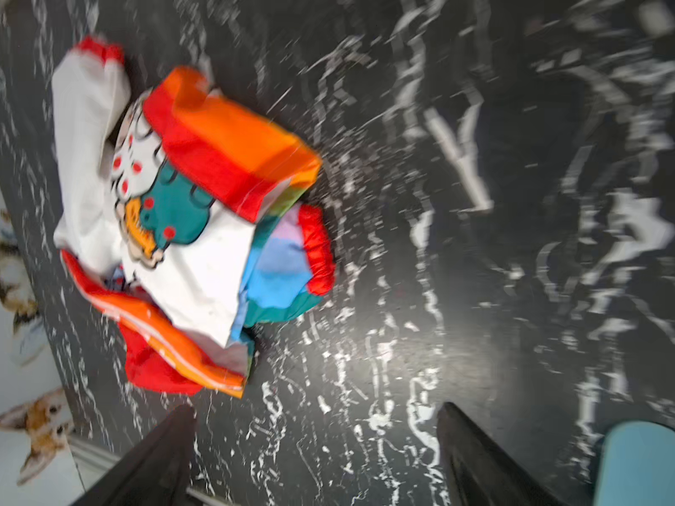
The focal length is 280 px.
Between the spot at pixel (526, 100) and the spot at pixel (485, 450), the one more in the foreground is the spot at pixel (485, 450).
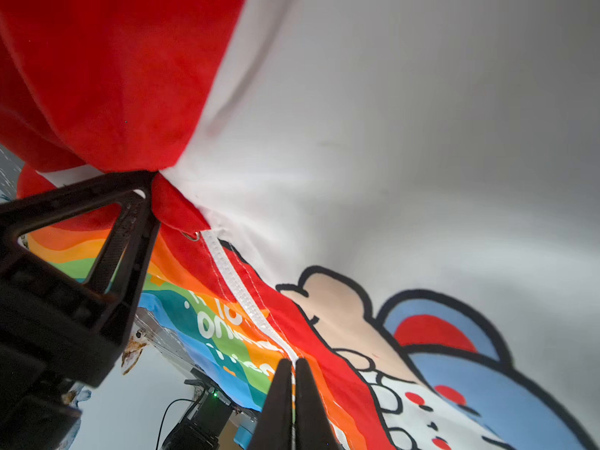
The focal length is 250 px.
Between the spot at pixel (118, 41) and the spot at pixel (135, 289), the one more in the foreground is the spot at pixel (118, 41).
